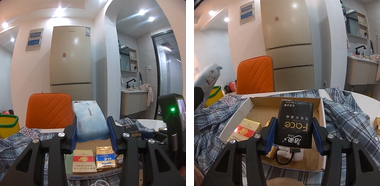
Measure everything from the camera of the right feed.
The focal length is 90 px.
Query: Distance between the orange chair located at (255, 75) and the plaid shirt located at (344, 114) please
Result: I get 46.3 centimetres.
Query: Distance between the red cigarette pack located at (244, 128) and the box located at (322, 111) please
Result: I get 19.2 centimetres.
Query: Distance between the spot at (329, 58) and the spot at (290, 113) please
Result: I get 112.9 centimetres.
